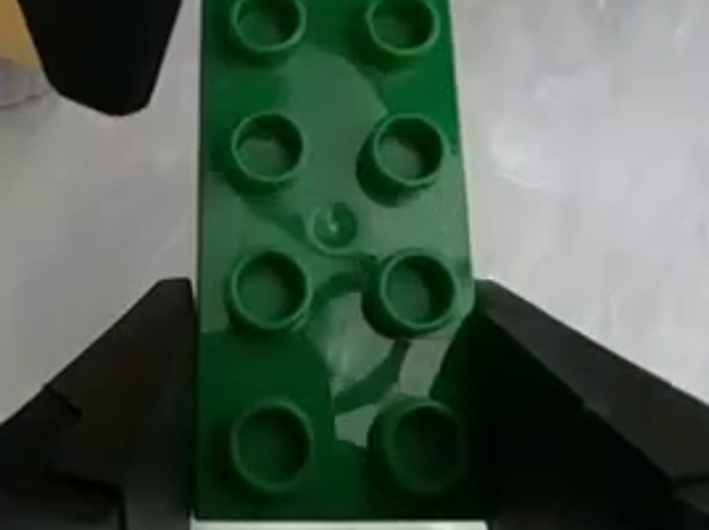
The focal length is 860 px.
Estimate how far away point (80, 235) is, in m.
0.23
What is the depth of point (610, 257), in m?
0.26
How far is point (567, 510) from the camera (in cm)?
7.1
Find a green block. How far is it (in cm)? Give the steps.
Position in the image: (338, 283)
Opposite edges: (201, 250), (467, 250)
Apparent span = 467 - 201 = 266 px
True span ≈ 3.0 cm
Distance from the camera = focal length × true span / apparent span = 860 × 3.0 / 266 = 9.7 cm
